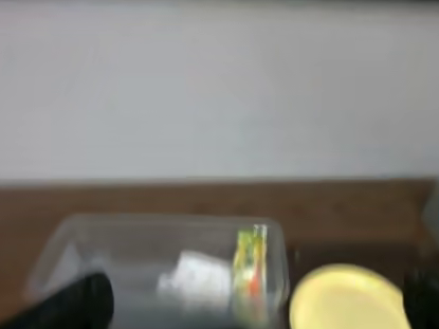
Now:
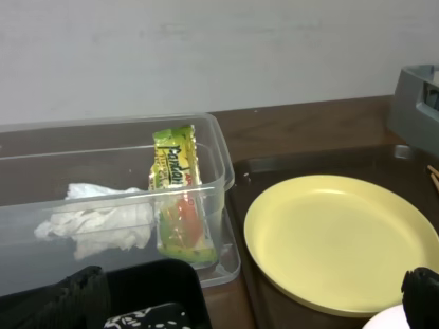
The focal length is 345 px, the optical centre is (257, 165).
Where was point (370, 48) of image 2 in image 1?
[420, 142]
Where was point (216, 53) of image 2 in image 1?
[288, 139]
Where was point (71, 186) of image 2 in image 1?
[182, 256]
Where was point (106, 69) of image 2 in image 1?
[204, 144]
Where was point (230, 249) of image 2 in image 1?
[278, 319]
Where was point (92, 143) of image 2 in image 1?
[197, 228]
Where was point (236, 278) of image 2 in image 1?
out of view
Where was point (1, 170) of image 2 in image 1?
[140, 236]
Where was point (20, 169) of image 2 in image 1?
[151, 237]
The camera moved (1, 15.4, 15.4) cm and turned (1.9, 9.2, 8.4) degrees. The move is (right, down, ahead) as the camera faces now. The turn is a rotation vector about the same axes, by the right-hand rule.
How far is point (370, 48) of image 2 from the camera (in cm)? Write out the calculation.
In image 1: (420, 142)
Lens distortion: small
With the camera's turn undone = (420, 142) rotated by (-1.9, -9.2, -8.4) degrees = (352, 136)
Disparity in y = 136 - 48 = 88 px
Pixels from centre = 136 - 165 = -29 px
Depth = (focal length · move down - pixels from centre · move ahead) / disparity = (345 · 15.4 - (-29) · 15.4) / 88 = (5313 - (-446.6)) / 88 = 5759.6 / 88 = 65.5 cm
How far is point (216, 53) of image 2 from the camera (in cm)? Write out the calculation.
In image 1: (288, 139)
Lens distortion: small
With the camera's turn undone = (288, 139) rotated by (-1.9, -9.2, -8.4) degrees = (229, 150)
Disparity in y = 150 - 53 = 97 px
Pixels from centre = 150 - 165 = -15 px
Depth = (focal length · move down - pixels from centre · move ahead) / disparity = (345 · 15.4 - (-15) · 15.4) / 97 = (5313 - (-231)) / 97 = 5544 / 97 = 57.2 cm
